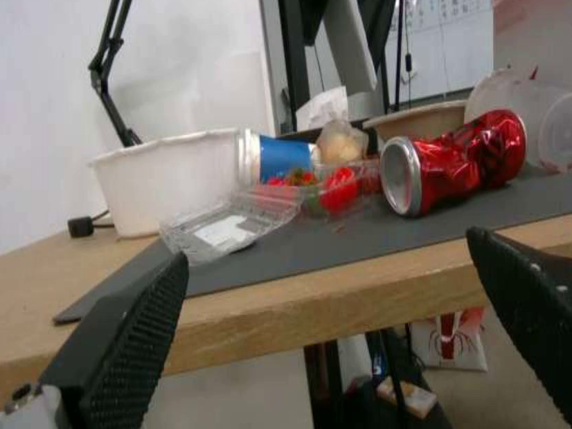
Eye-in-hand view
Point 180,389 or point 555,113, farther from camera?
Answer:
Point 180,389
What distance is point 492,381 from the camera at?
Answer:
1.286m
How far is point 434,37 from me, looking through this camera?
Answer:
2.541m
